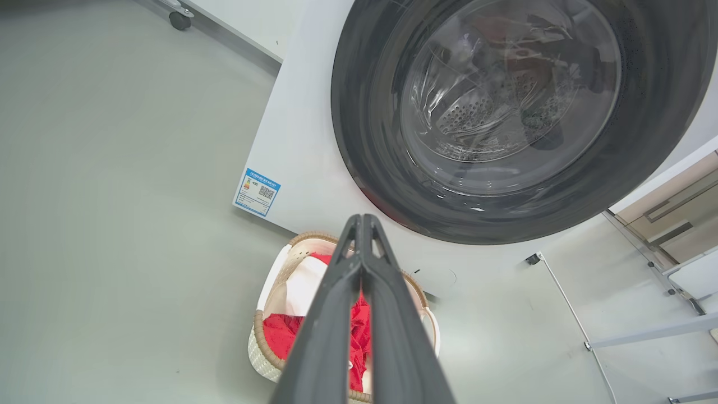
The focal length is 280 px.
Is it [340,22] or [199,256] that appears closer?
[340,22]

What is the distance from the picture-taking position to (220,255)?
0.569 metres

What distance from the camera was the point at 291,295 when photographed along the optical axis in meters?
0.469

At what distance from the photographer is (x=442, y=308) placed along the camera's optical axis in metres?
0.817

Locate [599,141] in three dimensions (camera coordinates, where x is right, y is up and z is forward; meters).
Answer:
(0.371, 0.116, 0.414)

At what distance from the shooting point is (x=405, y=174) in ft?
1.563

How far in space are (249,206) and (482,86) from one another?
50.6cm

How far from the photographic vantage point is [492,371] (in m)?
0.771

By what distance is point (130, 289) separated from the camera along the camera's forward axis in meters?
0.448

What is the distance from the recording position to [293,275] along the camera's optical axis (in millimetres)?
500

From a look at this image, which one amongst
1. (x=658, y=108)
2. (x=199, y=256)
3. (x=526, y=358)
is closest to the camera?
(x=658, y=108)

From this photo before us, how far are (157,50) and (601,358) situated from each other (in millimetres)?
2030

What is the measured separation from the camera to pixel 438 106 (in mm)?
442

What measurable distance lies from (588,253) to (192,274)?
246.8 cm

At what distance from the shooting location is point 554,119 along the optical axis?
432mm

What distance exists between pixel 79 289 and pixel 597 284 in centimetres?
232.7

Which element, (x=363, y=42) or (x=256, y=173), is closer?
(x=363, y=42)

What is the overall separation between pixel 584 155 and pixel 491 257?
0.277 meters

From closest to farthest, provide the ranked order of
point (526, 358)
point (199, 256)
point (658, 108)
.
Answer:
point (658, 108)
point (199, 256)
point (526, 358)

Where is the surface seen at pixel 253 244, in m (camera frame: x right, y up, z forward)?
(-0.242, -0.066, 0.626)

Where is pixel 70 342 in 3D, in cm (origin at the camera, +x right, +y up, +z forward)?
(-41.0, -18.0, 36.7)

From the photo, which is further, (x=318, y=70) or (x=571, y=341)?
(x=571, y=341)

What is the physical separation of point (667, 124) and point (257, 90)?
110.1cm
